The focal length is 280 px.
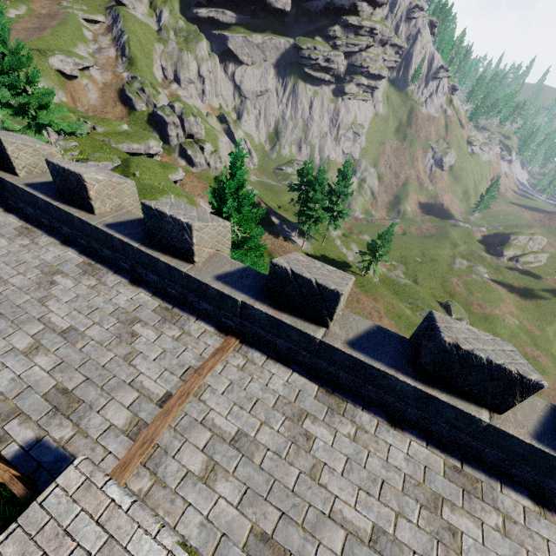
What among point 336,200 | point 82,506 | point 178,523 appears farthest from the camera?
point 336,200

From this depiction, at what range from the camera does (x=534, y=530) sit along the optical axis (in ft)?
13.3

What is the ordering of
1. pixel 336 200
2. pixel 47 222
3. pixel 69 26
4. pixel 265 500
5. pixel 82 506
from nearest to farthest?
pixel 82 506 < pixel 265 500 < pixel 47 222 < pixel 336 200 < pixel 69 26

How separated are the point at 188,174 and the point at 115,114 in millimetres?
16672

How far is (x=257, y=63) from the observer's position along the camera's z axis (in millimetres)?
70000

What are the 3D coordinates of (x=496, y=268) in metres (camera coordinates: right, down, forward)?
(48.95, -2.04, 62.28)

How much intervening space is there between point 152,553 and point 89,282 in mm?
5521

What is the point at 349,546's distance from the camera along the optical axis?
3643mm

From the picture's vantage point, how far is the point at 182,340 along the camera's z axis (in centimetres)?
563

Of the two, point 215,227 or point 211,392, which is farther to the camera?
point 215,227

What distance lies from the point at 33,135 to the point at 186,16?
231 feet

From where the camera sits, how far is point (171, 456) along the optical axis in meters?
4.13

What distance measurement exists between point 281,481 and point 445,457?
9.20 ft

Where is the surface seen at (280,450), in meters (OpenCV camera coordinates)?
(0.03, 2.71, 4.37)

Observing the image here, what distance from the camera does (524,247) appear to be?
6656cm

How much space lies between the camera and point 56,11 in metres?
53.1

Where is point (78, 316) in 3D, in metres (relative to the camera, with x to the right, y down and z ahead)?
(-4.08, 0.79, 5.69)

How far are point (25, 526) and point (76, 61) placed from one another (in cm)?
6212

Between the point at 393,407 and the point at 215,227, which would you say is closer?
the point at 393,407

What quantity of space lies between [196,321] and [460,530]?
5486mm

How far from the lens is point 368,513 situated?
12.9ft

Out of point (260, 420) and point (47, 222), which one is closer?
point (260, 420)

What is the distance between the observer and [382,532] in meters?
3.81
